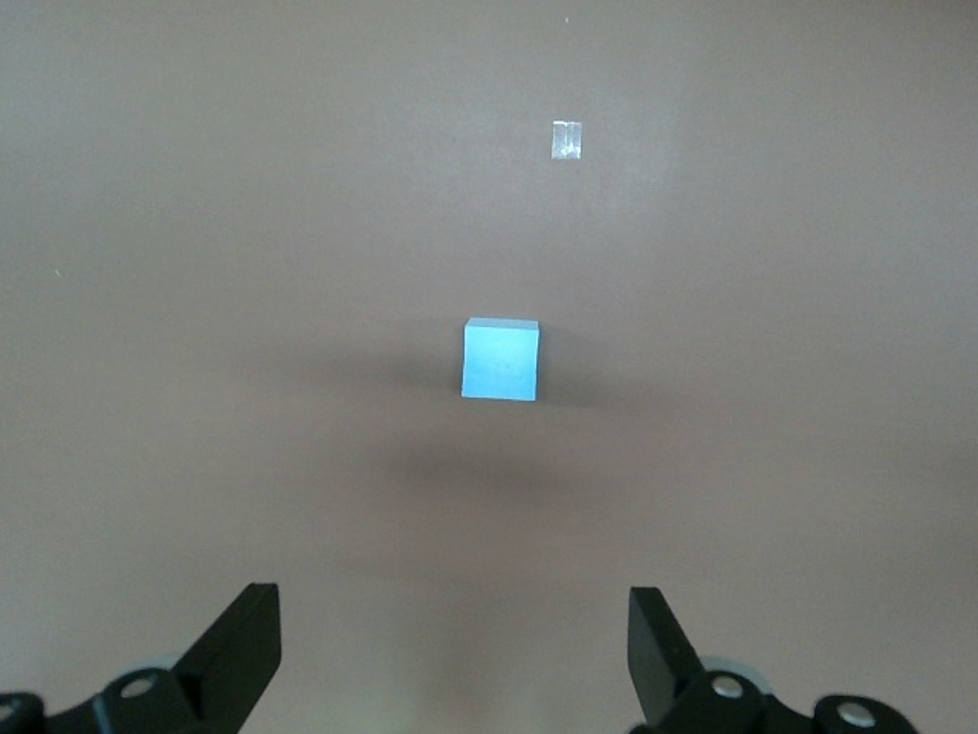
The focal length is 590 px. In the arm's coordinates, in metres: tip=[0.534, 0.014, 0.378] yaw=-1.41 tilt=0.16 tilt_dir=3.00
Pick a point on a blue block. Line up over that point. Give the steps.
Blue block: at (500, 344)
Spot straight below the gripper: (499, 354)
Gap right in the image ~ 0.000 m
Gap up in the image ~ 0.008 m
Image right, in the arm's axes = (cos(yaw), sin(yaw)) = (cos(-1.41), sin(-1.41)) = (0.160, -0.987)
Image up, in the arm's axes = (-sin(yaw), cos(yaw)) = (0.987, 0.160)
Move = gap right * image right + gap up * image up = 0.000 * (0.160, -0.987) + 0.008 * (0.987, 0.160) = (0.008, 0.001) m
Goal = tip + move = (0.534, 0.014) + (0.008, 0.001) = (0.542, 0.015) m
Distance to move = sqrt(0.008**2 + 0.001**2) = 0.008 m
Lined up before moving (within 0.02 m)? 0.008 < 0.02, so yes
